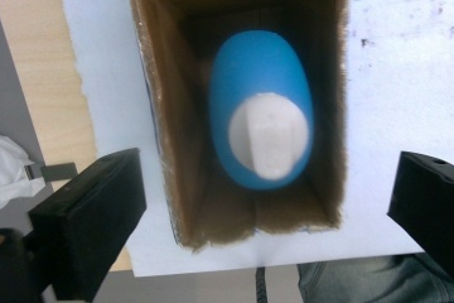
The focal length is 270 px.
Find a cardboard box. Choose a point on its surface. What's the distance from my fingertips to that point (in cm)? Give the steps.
Where the fingertips would meet: at (263, 169), depth ≈ 11.4 cm
Cardboard box: at (220, 211), depth ≈ 19.0 cm
Forward = object depth - fingertip depth = 19.0 - 11.4 = 7.6 cm
Right of the fingertips ≈ -2.3 cm
Down from the fingertips ≈ 3.4 cm
Total distance = √(forward² + right² + down²) = √(7.6² + (-2.3)² + 3.4²) = 8.6 cm
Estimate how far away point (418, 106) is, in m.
0.29
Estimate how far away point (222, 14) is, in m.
0.27
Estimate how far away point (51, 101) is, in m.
0.32
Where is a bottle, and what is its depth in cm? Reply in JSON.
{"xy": [260, 76], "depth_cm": 13.7}
